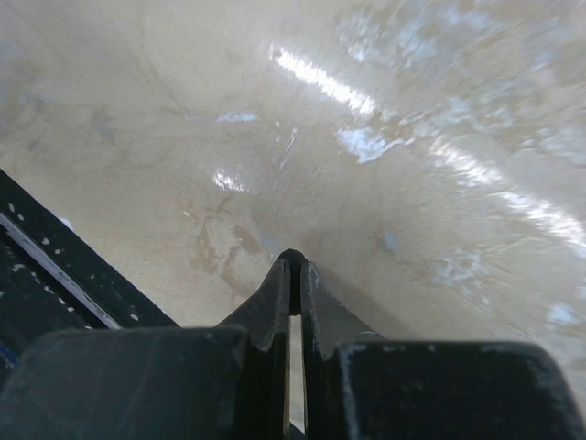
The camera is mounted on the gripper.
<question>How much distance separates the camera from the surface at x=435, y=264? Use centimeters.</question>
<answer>16.3 cm</answer>
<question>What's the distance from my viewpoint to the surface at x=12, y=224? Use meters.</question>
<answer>0.258 m</answer>
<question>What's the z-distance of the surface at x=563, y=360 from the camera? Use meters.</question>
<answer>0.149 m</answer>
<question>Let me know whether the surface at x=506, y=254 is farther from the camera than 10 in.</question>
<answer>no</answer>
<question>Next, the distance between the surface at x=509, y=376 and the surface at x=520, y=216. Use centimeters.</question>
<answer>14.3 cm</answer>
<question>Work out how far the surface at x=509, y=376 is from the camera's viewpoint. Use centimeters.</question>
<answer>3.1 cm</answer>
